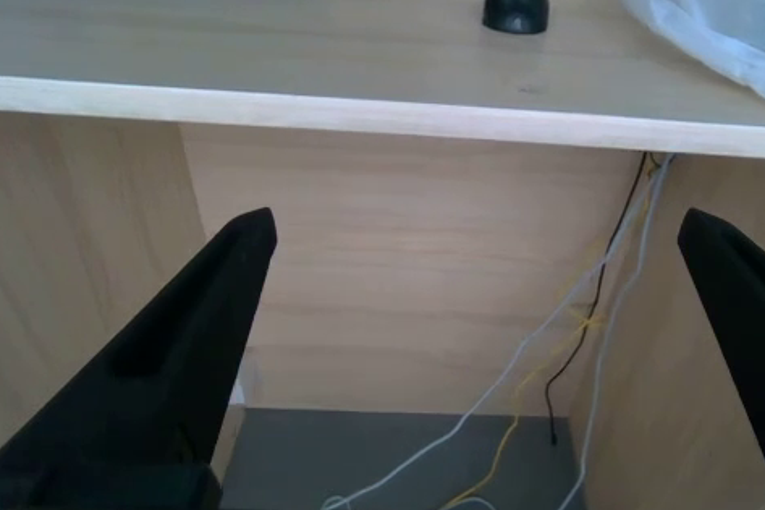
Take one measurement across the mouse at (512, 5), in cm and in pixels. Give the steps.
Actual span ≈ 5.0 cm
Edge pixels: (484, 5), (549, 5)
Span in the image = 549 - 484 = 65 px
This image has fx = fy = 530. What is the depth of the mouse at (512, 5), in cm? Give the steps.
Distance from the camera = focal length · actual span / span in the image = 530 · 5.0 / 65 = 40.8 cm
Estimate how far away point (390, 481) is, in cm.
111.9
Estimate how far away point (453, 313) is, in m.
1.040
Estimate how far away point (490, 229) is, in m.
0.915
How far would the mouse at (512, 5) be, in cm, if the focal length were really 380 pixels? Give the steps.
Distance from the camera = focal length · actual span / span in the image = 380 · 5.0 / 65 = 29.2 cm
